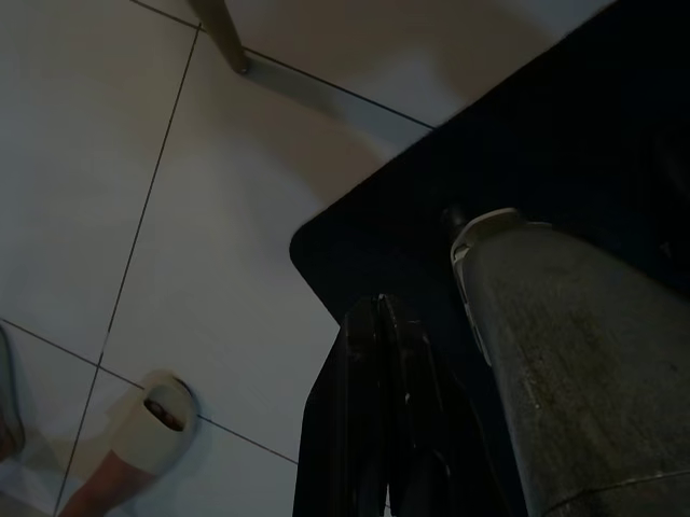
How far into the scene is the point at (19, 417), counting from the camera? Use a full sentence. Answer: The point at (19, 417) sits 69.1 centimetres from the camera.
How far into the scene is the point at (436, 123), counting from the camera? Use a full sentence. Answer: The point at (436, 123) sits 55.6 centimetres from the camera.
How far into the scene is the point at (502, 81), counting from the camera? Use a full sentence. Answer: The point at (502, 81) sits 54.5 centimetres from the camera.
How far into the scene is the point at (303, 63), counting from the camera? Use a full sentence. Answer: The point at (303, 63) sits 54.8 centimetres from the camera.
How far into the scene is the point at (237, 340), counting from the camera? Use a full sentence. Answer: The point at (237, 340) sits 63.3 centimetres from the camera.
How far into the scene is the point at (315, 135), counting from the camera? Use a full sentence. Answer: The point at (315, 135) sits 56.4 centimetres from the camera.
